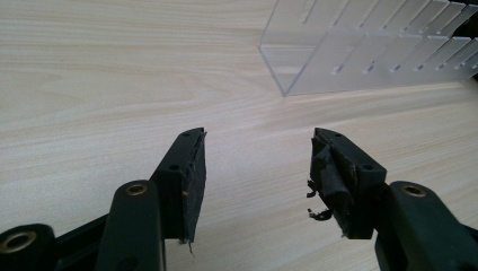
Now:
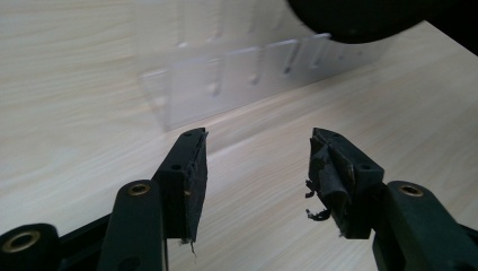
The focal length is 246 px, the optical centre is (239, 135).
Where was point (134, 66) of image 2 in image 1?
[254, 36]
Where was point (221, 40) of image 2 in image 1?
[335, 28]
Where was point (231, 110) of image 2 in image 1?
[335, 92]
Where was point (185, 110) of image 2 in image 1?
[309, 79]
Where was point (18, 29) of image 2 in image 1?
out of view
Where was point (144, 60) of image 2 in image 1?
[271, 32]
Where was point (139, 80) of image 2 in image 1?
[259, 49]
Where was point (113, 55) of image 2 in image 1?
[237, 24]
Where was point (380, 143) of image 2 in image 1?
[469, 155]
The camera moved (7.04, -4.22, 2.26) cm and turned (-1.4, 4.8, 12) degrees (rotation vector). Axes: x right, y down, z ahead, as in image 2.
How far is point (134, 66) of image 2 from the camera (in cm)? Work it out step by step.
In image 1: (254, 36)
Lens distortion: small
With the camera's turn undone = (254, 36) rotated by (1.4, -4.8, -12) degrees = (212, 30)
Disparity in x = 212 - 134 = 78 px
Pixels from centre = 212 - 239 = -27 px
Depth = (focal length * move right - pixels from centre * move ahead) / disparity = (246 * 7.04 - (-27) * 2.26) / 78 = (1731.84 - (-61.02)) / 78 = 1792.86 / 78 = 23.0 cm
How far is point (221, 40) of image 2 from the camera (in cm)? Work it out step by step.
In image 1: (335, 28)
Lens distortion: small
With the camera's turn undone = (335, 28) rotated by (1.4, -4.8, -12) degrees = (289, 8)
Disparity in x = 289 - 221 = 68 px
Pixels from centre = 289 - 239 = 50 px
Depth = (focal length * move right - pixels from centre * move ahead) / disparity = (246 * 7.04 - 50 * 2.26) / 68 = (1731.84 - 113) / 68 = 1618.84 / 68 = 23.8 cm
